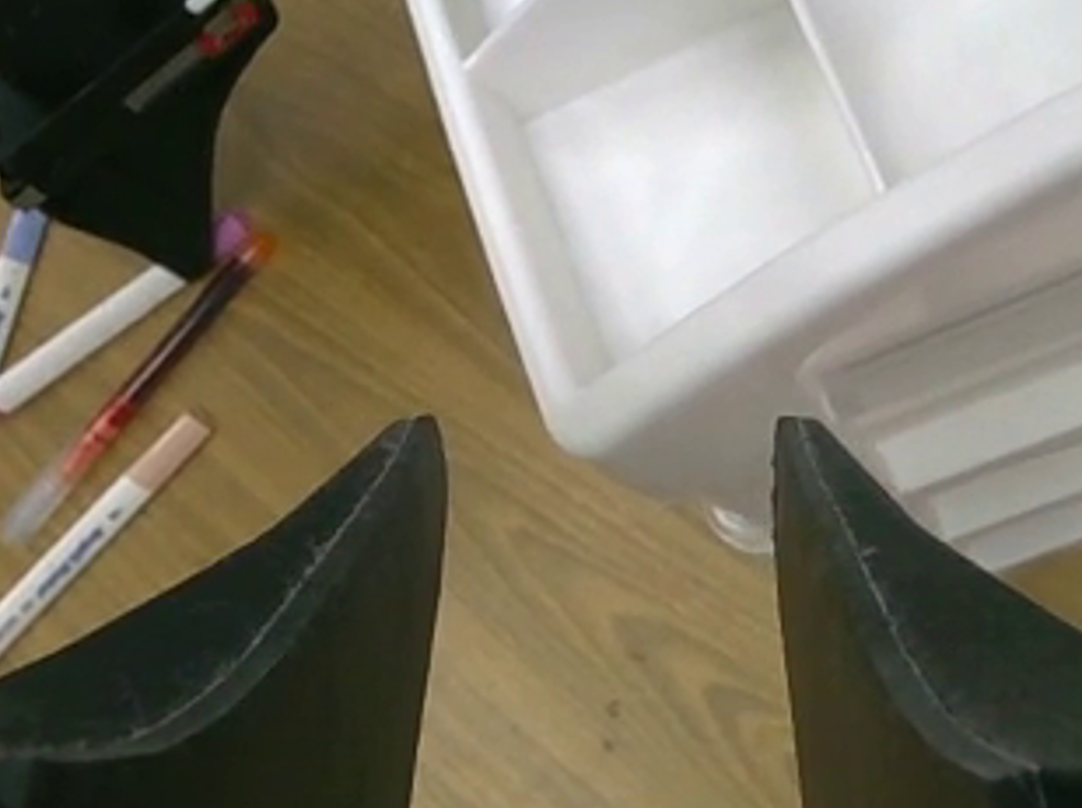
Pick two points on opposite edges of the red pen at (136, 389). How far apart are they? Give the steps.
Actual size ≈ 14.6 cm
Edge pixels: (5, 540), (267, 239)
Size in the image = sqrt((267 - 5)^2 + (540 - 239)^2) = 399 px
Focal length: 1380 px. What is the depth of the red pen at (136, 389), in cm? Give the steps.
Distance = focal length * actual size / size in the image = 1380 * 14.6 / 399 = 50.5 cm
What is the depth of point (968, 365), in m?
0.247
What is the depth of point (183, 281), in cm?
50.1
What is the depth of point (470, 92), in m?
0.218
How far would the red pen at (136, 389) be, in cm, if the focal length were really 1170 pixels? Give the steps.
Distance = focal length * actual size / size in the image = 1170 * 14.6 / 399 = 42.8 cm
